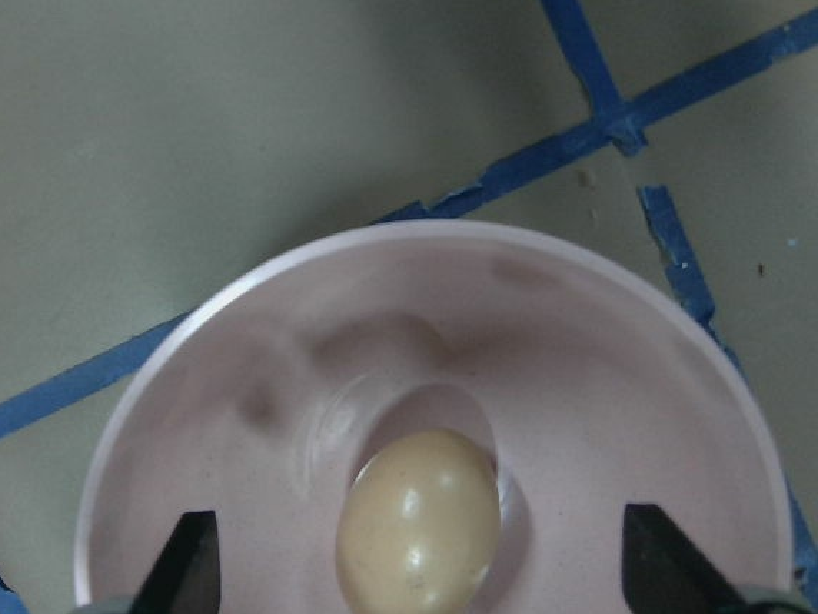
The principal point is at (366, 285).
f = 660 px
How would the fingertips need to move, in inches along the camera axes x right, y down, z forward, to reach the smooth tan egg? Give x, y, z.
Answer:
[0.1, 0.1, 0.4]
